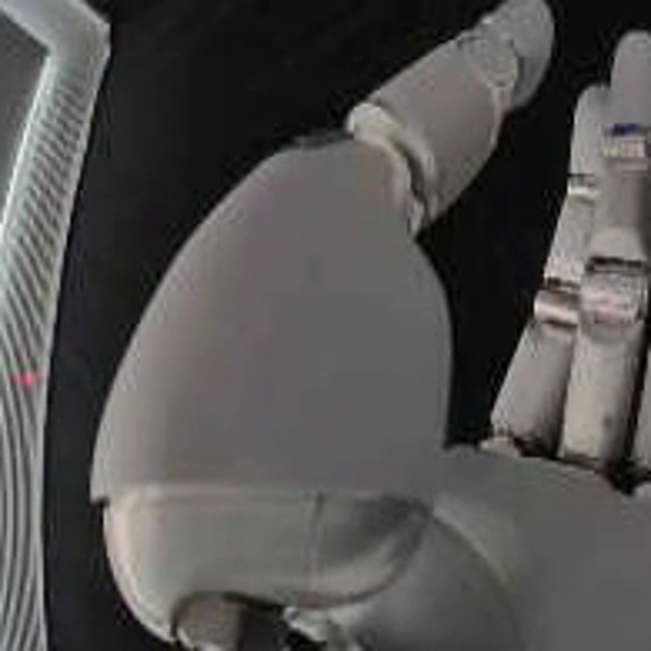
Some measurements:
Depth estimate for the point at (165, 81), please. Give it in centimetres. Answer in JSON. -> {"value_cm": 127.0}
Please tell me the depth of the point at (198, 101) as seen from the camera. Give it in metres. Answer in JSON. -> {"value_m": 1.140}
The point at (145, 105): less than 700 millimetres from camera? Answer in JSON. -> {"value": false}
